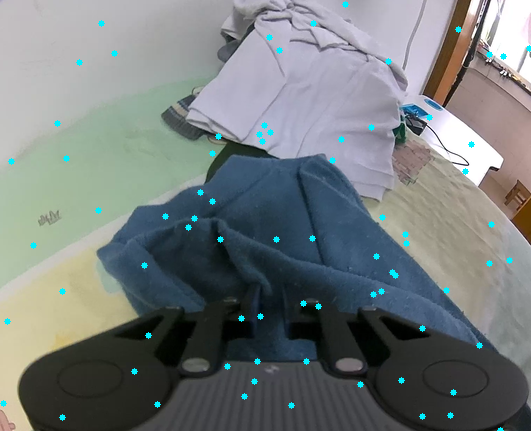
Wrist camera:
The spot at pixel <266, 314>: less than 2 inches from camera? No
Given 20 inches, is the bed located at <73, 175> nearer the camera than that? Yes
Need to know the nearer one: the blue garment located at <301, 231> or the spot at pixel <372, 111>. blue garment located at <301, 231>
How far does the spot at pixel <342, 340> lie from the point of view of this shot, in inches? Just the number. 2.7
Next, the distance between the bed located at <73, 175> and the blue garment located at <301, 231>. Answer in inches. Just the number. 10.6
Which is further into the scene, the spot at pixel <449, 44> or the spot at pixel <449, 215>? spot at pixel <449, 44>
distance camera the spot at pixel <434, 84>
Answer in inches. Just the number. 38.9
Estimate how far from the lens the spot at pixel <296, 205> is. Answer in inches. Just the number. 8.8
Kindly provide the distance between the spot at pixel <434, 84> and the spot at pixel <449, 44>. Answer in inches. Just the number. 9.7
